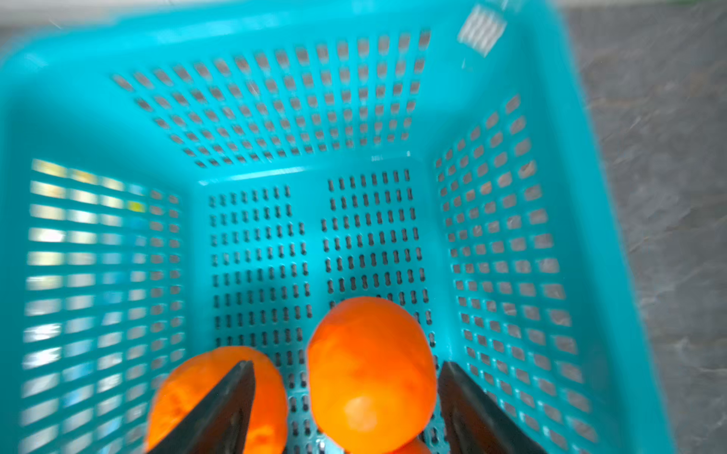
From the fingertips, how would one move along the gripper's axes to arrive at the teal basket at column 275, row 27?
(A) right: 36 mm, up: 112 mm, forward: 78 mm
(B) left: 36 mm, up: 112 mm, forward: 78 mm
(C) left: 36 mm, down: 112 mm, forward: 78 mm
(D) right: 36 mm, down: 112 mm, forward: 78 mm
B
